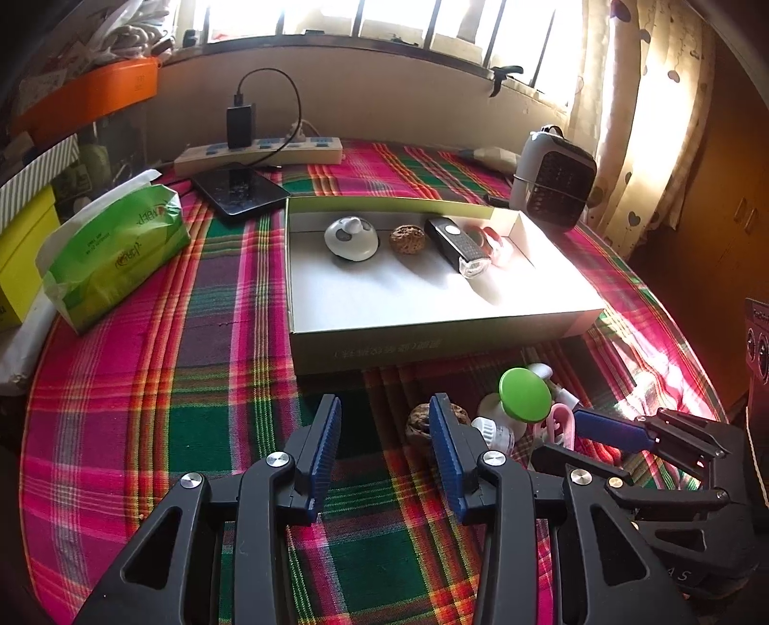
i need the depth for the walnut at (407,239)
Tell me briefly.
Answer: 22.5 cm or so.
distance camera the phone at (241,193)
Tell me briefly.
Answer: That's 26.4 cm.
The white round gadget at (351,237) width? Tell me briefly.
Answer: 4.3 cm wide.
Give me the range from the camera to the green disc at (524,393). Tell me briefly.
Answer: Around 13.8 cm.
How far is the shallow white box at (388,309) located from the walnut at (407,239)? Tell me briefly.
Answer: 6.4 cm or so.
